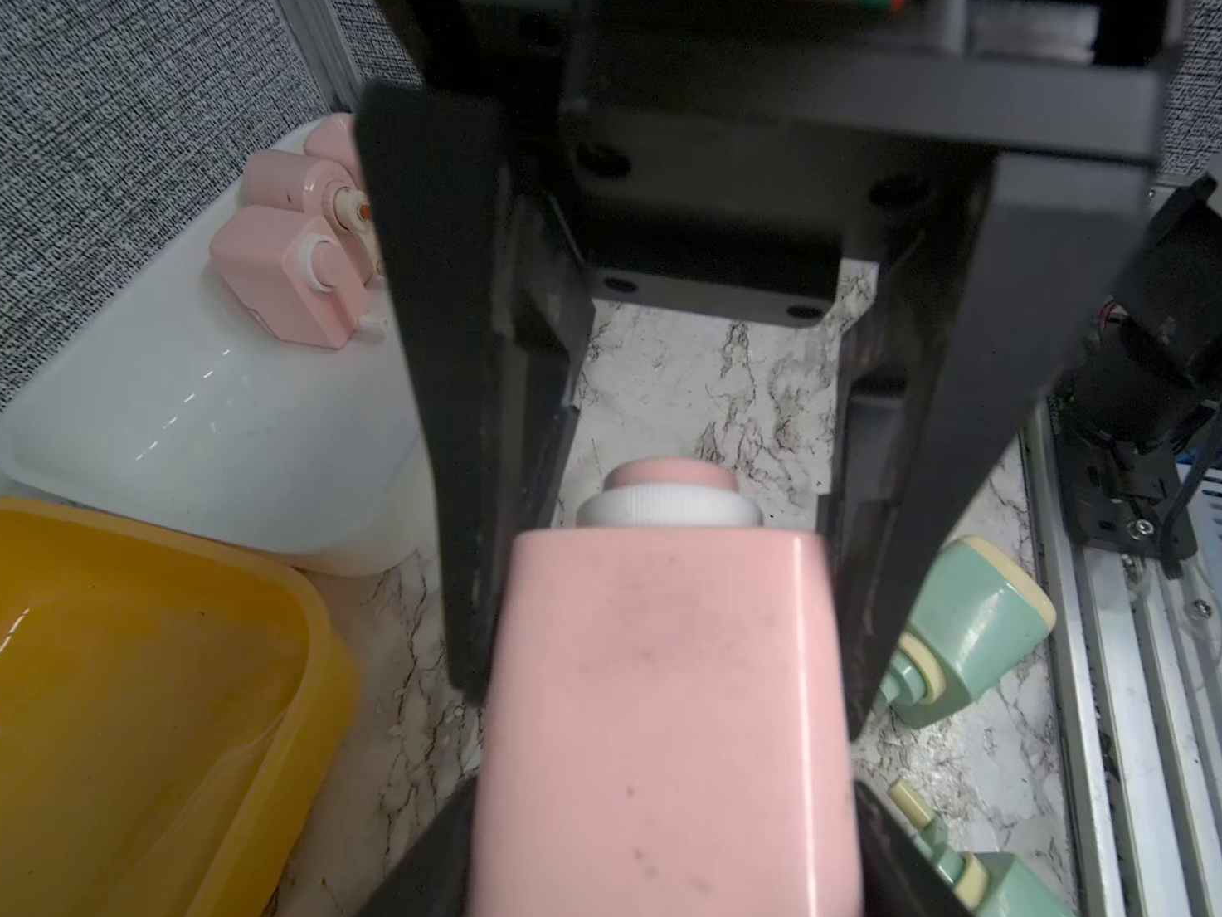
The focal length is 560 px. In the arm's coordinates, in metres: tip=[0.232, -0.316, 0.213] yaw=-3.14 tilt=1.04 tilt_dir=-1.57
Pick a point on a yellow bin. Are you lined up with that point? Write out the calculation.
Yellow bin: at (99, 679)
Going straight down, the gripper lands at: (657, 803)
Gap right in the picture ~ -0.302 m
Gap up in the picture ~ 0.071 m
Picture right, in the arm's axes = (cos(yaw), sin(yaw)) = (cos(-3.14), sin(-3.14)) = (-1.000, -0.002)
Picture up, in the arm's axes = (-sin(yaw), cos(yaw)) = (0.002, -1.000)
Move = gap right * picture right + gap up * picture up = -0.302 * (-1.000, -0.002) + 0.071 * (0.002, -1.000) = (0.302, -0.070) m
New position = tip + move = (0.232, -0.316) + (0.302, -0.070) = (0.534, -0.386) m
Distance to move = sqrt(0.302**2 + (-0.070)**2) = 0.310 m
Lined up (within 0.02 m)? 0.310 >= 0.02, so no
